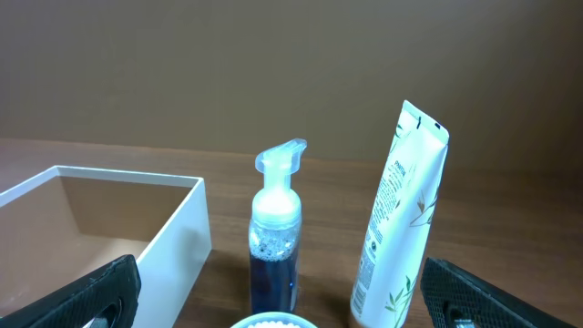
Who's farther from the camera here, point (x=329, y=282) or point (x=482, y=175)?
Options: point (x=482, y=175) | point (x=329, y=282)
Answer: point (x=482, y=175)
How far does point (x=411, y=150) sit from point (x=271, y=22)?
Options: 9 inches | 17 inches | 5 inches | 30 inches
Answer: 17 inches
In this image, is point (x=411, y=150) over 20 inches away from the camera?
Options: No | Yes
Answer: No
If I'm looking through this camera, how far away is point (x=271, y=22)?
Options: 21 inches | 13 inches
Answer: 21 inches
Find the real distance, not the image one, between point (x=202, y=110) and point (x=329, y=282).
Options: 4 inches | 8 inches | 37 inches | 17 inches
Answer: 17 inches
